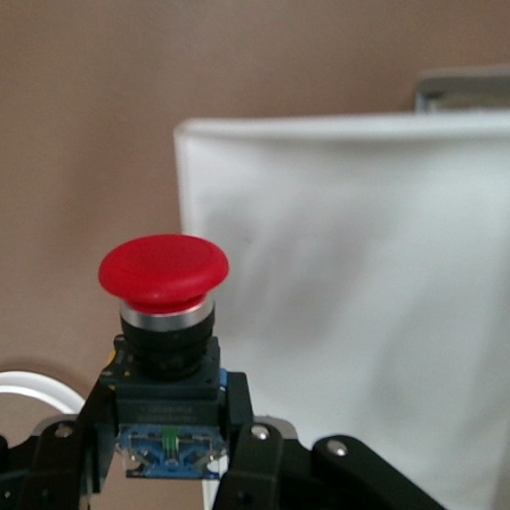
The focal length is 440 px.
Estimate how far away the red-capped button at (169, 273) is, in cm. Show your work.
Physical size ≈ 3.9 cm
Edges: (99, 273), (227, 273)
Size in the image = 227 - 99 = 128 px
Depth = focal length · physical size / size in the image = 440 · 3.9 / 128 = 13.4 cm
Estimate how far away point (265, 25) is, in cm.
32.3
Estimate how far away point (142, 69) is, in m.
0.341
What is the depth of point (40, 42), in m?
0.341
